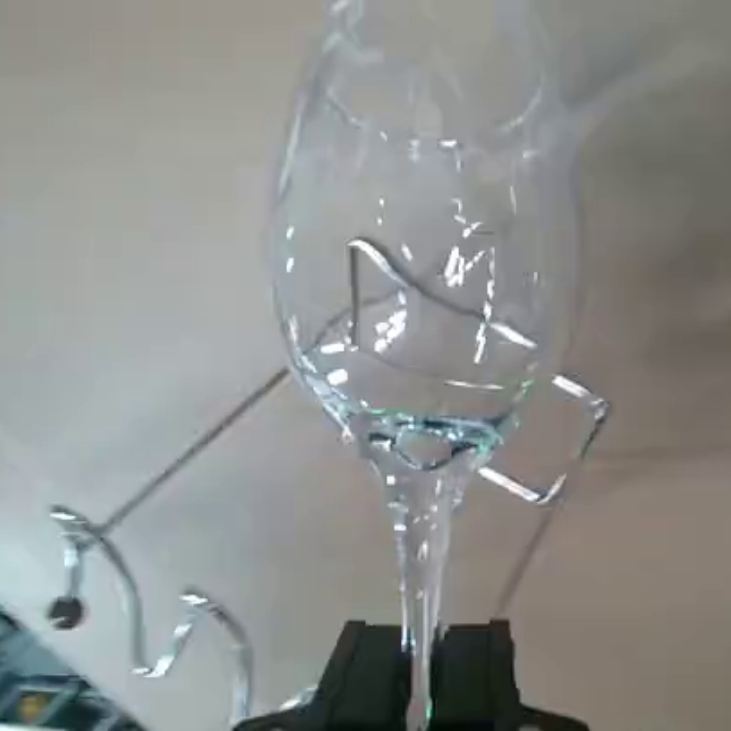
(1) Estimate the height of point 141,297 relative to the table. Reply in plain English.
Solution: It's 0.0cm up.
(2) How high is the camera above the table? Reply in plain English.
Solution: It's 34.7cm up.
